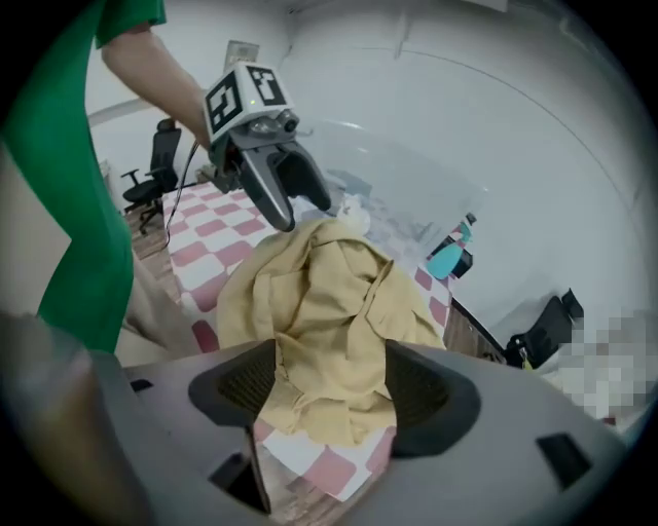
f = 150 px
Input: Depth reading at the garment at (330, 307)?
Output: 16.0 cm
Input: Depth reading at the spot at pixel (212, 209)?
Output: 42.5 cm
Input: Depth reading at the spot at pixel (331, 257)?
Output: 17.2 cm
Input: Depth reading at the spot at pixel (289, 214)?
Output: 13.7 cm
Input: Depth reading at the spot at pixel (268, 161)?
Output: 13.9 cm
